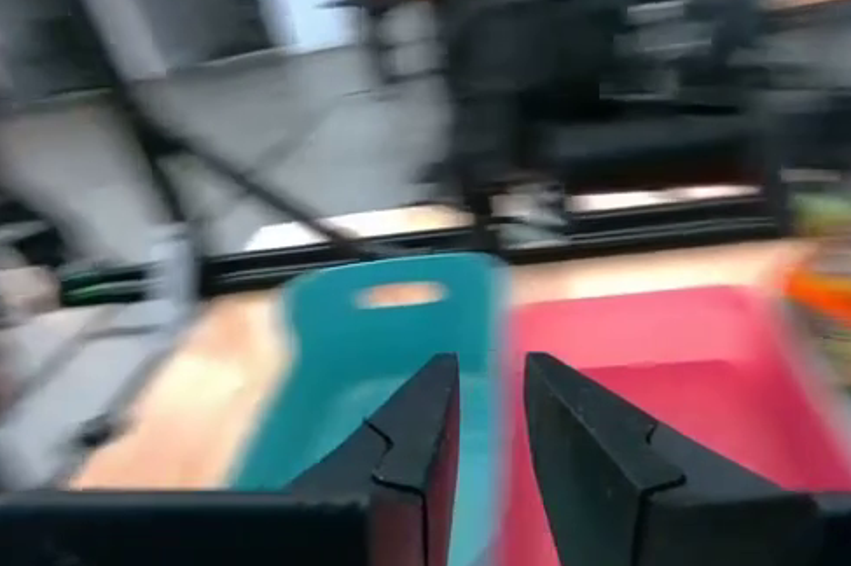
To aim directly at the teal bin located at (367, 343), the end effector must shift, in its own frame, down.
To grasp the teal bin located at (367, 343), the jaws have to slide left.
